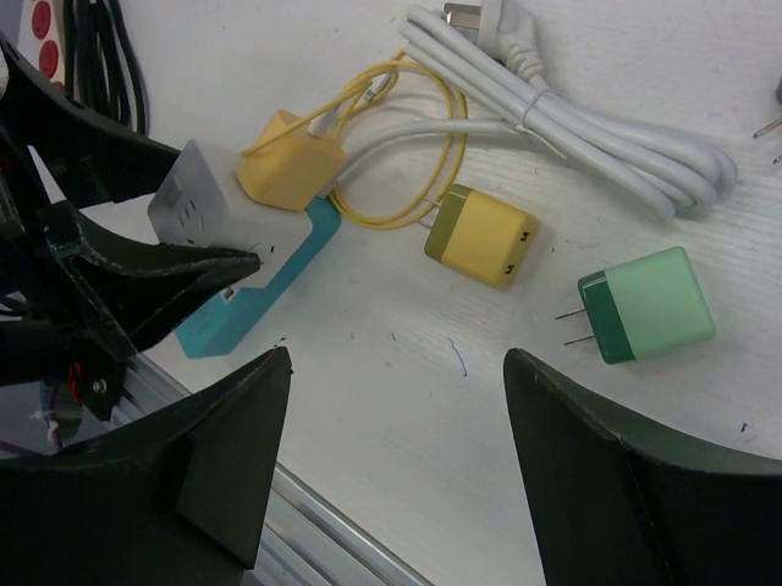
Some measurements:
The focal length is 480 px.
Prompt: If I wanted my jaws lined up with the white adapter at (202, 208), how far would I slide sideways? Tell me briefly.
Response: Close to 4 inches to the left.

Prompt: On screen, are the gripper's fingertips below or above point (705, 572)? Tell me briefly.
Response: The gripper's fingertips appear above point (705, 572) in the image.

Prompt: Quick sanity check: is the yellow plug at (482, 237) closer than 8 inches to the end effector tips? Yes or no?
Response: Yes

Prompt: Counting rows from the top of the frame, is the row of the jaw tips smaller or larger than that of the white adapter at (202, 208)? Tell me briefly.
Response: The row number is larger for the jaw tips.

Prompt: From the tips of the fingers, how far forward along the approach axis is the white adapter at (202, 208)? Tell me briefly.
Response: 4 inches more.

